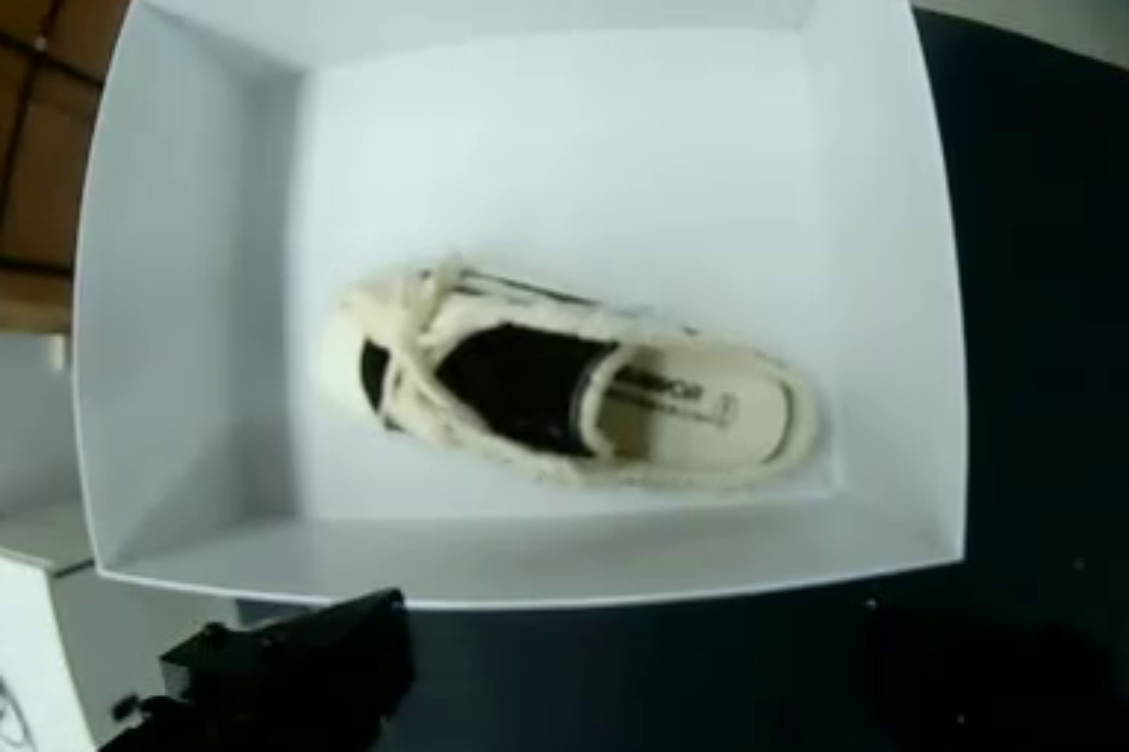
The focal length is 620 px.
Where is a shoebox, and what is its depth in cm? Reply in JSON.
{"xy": [608, 86], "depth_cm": 33.9}
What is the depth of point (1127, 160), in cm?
35.4
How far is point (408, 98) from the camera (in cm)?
33.6
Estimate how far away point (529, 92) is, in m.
0.338
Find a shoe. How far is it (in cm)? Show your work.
Position in the image: (558, 384)
Edge pixels: (542, 475), (594, 303)
Size in the image = √((594 - 542)² + (475 - 303)²) = 180 px
Actual size ≈ 8.0 cm
Depth = focal length · actual size / size in the image = 620 · 8.0 / 180 = 27.6 cm
